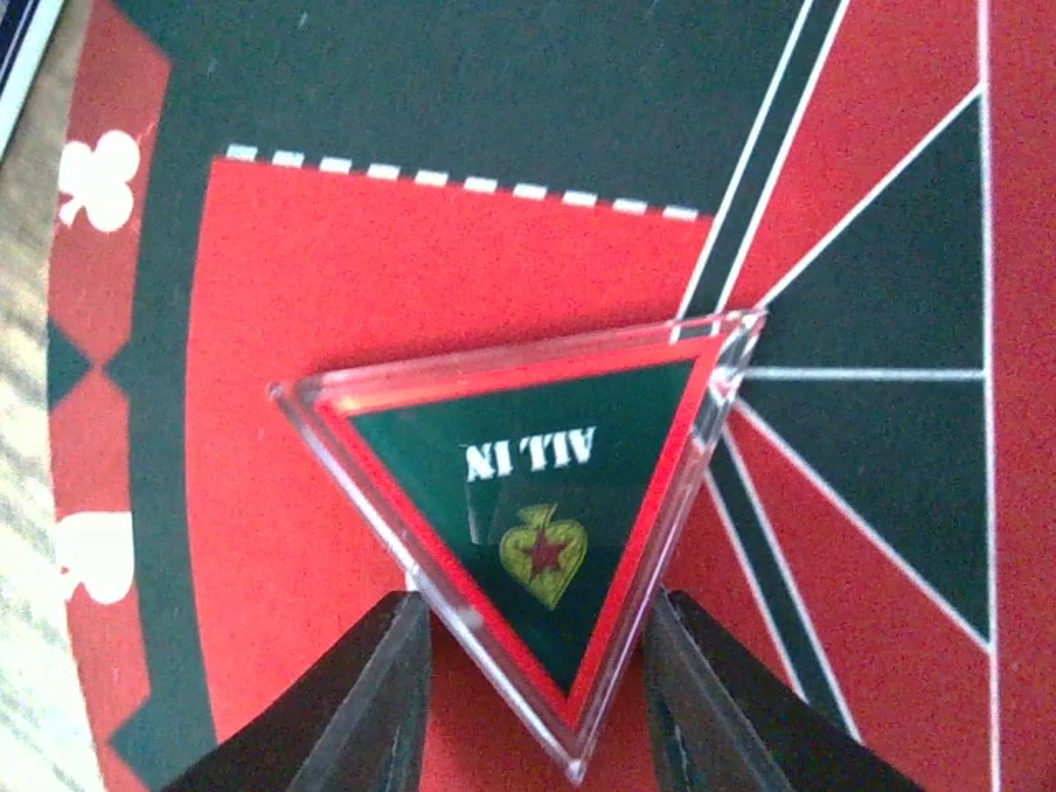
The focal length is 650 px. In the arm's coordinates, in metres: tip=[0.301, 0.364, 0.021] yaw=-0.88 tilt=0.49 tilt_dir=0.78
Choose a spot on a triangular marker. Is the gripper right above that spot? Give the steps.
Triangular marker: at (525, 477)
Spot straight below the gripper: (535, 628)
Error right in the picture ≈ -0.001 m
Error up in the picture ≈ 0.022 m
Picture right, in the arm's axes = (cos(yaw), sin(yaw)) = (cos(-0.88), sin(-0.88)) = (0.637, -0.771)
Picture up, in the arm's axes = (-sin(yaw), cos(yaw)) = (0.771, 0.637)
Move = error right × picture right + error up × picture up = -0.001 × (0.637, -0.771) + 0.022 × (0.771, 0.637) = (0.016, 0.015) m
Target = tip + move = (0.301, 0.364) + (0.016, 0.015) = (0.317, 0.379) m
Distance to move = √(0.016² + 0.015²) = 0.022 m
Lined up (within 0.02 m)? 0.022 ≥ 0.02, so no
